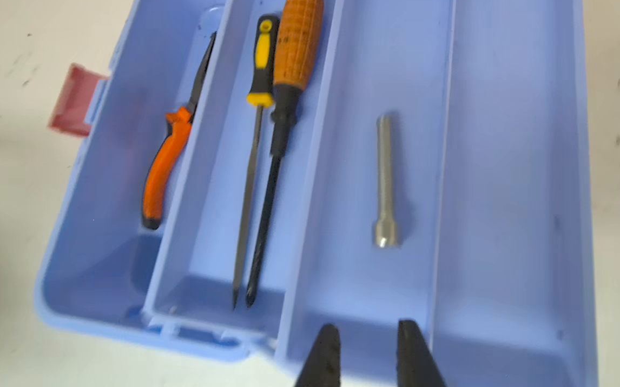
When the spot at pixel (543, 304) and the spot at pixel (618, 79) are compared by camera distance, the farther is the spot at pixel (618, 79).
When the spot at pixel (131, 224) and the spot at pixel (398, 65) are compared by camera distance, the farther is the spot at pixel (131, 224).
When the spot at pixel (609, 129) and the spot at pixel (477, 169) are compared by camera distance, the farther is the spot at pixel (609, 129).
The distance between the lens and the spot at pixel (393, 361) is 16.5 cm.
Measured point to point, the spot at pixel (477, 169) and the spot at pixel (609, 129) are 17.8 cm apart.
